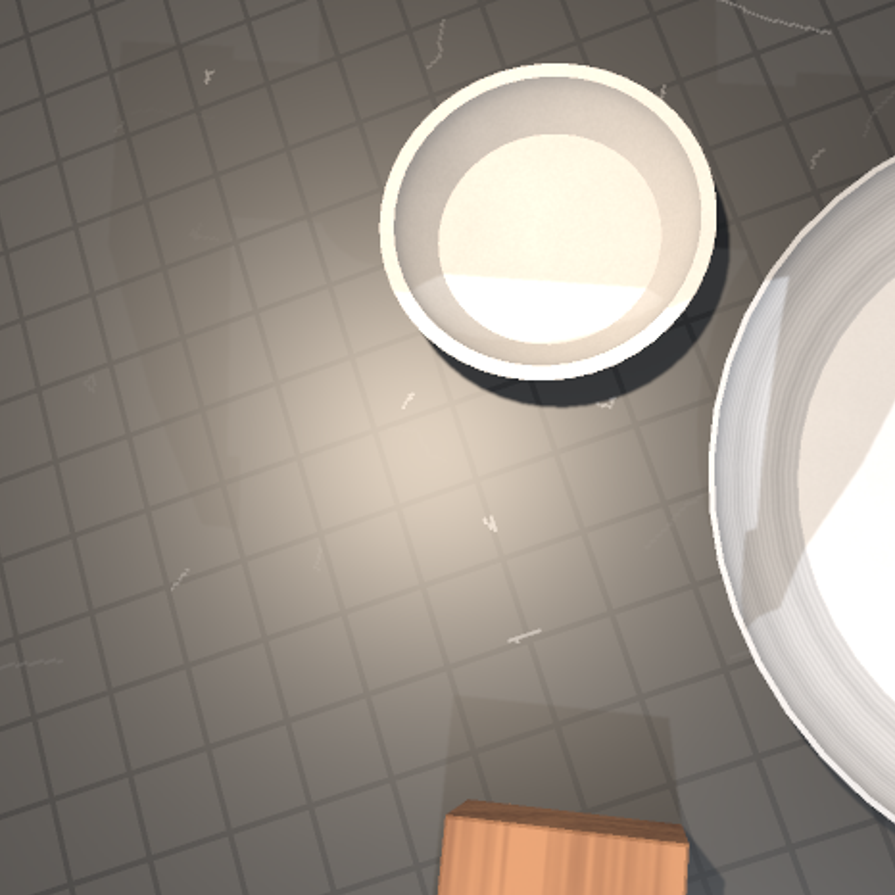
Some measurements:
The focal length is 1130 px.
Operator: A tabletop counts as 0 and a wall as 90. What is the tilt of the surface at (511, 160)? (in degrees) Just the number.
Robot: 0
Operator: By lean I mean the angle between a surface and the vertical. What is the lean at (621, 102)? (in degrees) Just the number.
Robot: 32
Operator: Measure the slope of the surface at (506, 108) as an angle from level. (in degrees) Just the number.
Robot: 53
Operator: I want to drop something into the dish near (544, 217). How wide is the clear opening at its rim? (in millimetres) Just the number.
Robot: 60
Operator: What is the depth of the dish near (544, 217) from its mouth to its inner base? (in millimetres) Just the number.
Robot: 10
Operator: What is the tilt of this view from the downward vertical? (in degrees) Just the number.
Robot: 15
